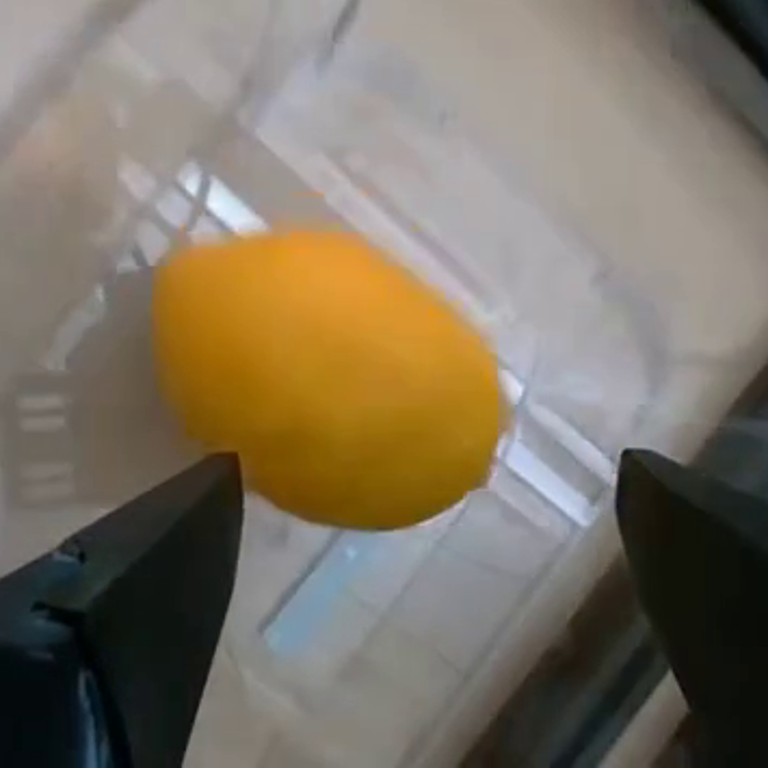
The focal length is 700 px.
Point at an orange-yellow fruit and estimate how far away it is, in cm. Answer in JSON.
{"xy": [325, 379], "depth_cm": 12.3}
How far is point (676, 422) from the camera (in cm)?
20.4
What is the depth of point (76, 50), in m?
0.164
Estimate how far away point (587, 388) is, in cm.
19.7
